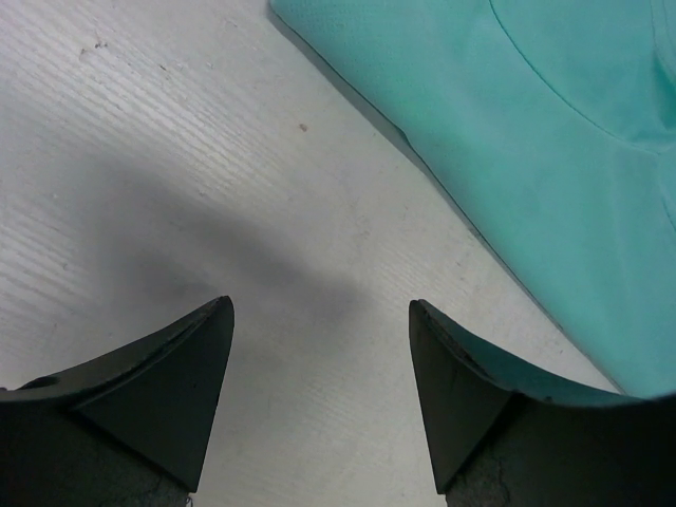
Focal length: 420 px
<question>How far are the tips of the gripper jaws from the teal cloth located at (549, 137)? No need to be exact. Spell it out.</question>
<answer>fifteen centimetres</answer>
